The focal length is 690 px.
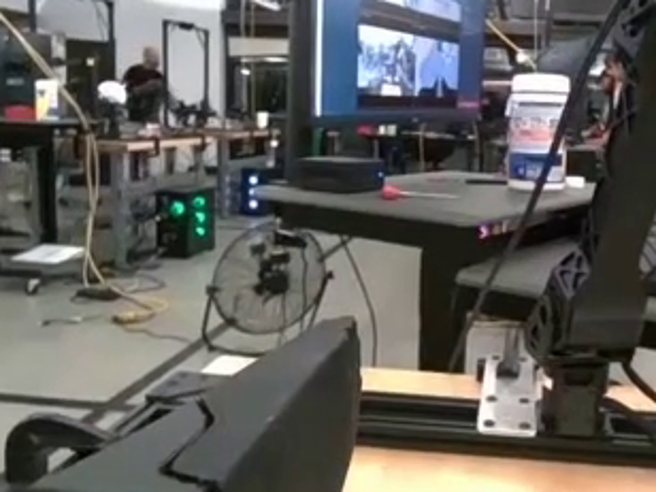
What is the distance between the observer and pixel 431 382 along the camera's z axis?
2.343ft

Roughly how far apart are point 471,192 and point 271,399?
1.159m

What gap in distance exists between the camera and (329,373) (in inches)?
3.59

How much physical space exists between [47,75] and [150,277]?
133.2cm

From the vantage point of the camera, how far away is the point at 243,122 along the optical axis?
590.0cm

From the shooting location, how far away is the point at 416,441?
0.593 meters

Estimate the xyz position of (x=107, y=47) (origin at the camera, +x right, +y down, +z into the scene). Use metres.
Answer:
(-1.497, -1.390, 5.143)

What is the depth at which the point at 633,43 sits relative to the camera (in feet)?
1.314

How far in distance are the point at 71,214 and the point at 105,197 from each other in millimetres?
263

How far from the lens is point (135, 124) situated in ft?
16.579

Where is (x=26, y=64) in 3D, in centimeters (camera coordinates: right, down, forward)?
(-170.8, -106.1, 437.8)

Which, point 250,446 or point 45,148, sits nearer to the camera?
point 250,446

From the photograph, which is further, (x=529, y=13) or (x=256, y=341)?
(x=529, y=13)

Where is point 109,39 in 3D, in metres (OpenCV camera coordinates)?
(-1.577, -1.541, 5.463)

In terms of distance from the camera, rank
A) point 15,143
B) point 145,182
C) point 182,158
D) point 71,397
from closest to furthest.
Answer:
point 71,397
point 15,143
point 145,182
point 182,158

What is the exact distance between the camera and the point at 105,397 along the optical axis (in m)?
2.886

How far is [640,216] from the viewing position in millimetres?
472

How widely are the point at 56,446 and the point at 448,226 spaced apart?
573mm

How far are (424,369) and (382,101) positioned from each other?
0.497 m

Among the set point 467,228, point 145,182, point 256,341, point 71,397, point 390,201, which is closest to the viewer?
point 467,228

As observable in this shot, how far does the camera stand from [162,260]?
5046 millimetres

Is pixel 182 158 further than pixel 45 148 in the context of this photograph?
Yes

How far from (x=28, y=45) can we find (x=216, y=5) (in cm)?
195.4
